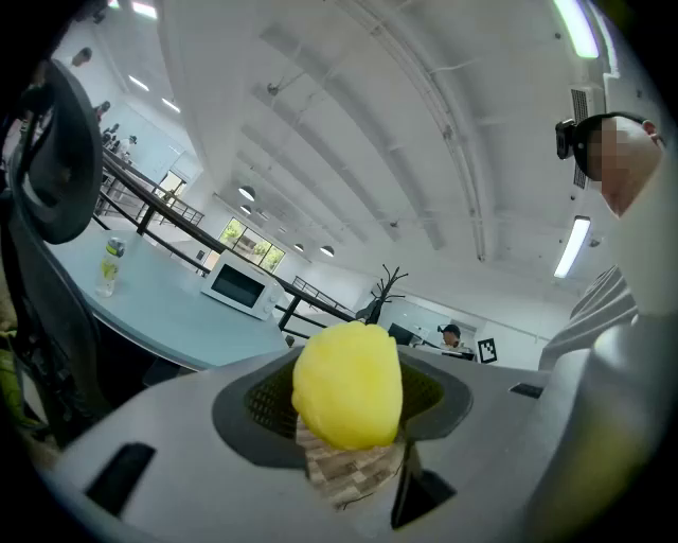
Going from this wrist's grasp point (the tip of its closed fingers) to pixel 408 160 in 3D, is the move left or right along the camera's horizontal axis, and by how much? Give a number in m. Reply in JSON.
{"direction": "right", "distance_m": 1.178}

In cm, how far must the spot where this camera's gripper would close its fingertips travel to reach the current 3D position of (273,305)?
97.0

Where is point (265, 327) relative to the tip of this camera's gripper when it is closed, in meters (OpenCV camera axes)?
(-0.464, 0.298, 0.785)

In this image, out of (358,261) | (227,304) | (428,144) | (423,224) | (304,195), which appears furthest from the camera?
(358,261)

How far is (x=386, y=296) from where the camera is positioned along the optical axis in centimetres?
159.0

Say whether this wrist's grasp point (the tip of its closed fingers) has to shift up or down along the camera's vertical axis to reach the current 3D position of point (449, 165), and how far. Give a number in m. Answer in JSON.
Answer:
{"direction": "up", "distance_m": 1.680}

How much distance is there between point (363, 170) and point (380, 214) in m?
1.47

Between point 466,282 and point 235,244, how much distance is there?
27.966 feet

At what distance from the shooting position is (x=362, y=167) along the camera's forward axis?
10.222 ft

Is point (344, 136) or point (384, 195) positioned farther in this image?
point (384, 195)

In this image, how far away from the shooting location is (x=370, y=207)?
4144mm

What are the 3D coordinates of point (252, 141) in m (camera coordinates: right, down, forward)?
(-2.422, -3.565, 3.399)

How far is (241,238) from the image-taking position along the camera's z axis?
6.51 metres

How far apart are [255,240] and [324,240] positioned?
3258mm

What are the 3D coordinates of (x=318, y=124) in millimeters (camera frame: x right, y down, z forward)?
(-433, -2912, 2533)

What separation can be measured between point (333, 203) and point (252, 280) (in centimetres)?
478.5

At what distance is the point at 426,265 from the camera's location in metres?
4.25

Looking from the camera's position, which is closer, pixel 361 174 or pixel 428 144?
pixel 428 144

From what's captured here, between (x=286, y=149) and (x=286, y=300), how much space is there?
6301 mm

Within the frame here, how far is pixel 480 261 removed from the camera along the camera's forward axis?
3.04 m

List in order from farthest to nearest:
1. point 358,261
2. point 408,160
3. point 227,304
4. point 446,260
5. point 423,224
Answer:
point 358,261
point 446,260
point 423,224
point 408,160
point 227,304

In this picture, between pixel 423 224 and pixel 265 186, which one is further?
pixel 265 186

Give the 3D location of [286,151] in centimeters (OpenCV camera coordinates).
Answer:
(-147.7, -329.0, 370.8)

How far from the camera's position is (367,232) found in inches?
226.04

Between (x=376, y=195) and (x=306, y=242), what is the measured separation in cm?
468.9

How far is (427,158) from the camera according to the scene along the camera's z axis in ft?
6.83

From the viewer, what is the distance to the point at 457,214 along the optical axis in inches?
105.48
